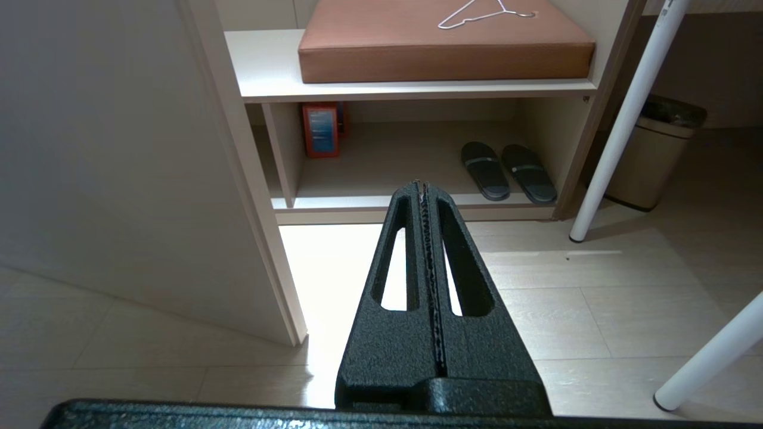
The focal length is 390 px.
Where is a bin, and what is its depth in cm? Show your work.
Position in the image: (669, 123)
Endpoints: (632, 207), (679, 101)
Apparent size = sqrt((679 - 632)**2 + (207 - 101)**2) = 116 px
Real size ~ 31.3 cm
Depth = focal length * real size / apparent size = 390 * 31.3 / 116 = 105.2 cm
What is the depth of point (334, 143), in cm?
128.2
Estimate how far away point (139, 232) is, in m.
0.728
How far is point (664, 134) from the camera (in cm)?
100.6
